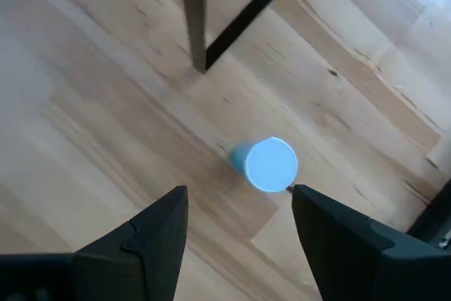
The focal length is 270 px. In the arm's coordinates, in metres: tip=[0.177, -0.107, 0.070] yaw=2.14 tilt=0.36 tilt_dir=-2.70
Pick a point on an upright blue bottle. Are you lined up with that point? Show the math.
Upright blue bottle: pixel (265, 163)
Where the gripper would land: (229, 175)
Gap right in the picture: about 0.013 m
Gap up in the picture: about 0.012 m
Picture right, in the arm's axes = (cos(yaw), sin(yaw)) = (cos(2.14), sin(2.14)) = (-0.539, 0.842)
Picture up, in the arm's axes = (-sin(yaw), cos(yaw)) = (-0.842, -0.539)
Move = gap right * picture right + gap up * picture up = 0.013 * (-0.539, 0.842) + 0.012 * (-0.842, -0.539) = (-0.017, 0.004) m
Goal = tip + move = (0.177, -0.107) + (-0.017, 0.004) = (0.160, -0.103) m
Distance to move = sqrt((-0.017)^2 + 0.004^2) = 0.017 m
Lined up (within 0.02 m)? 0.017 < 0.02, so yes
